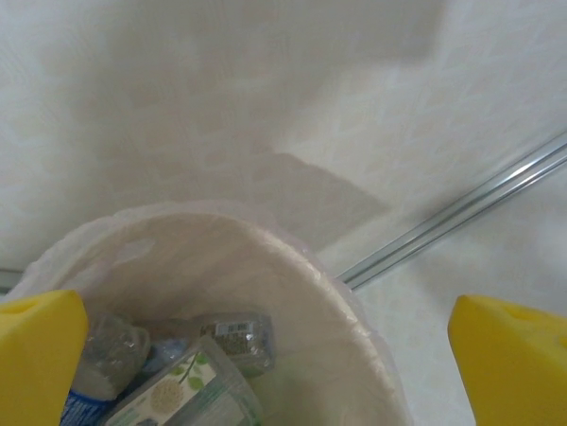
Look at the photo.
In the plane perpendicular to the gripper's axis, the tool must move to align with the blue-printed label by 117 mm left and 160 mm down.
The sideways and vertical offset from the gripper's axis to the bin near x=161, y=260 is 81 mm left and 107 mm down.
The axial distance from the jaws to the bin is 150 mm.
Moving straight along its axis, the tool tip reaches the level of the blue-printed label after 65 mm.
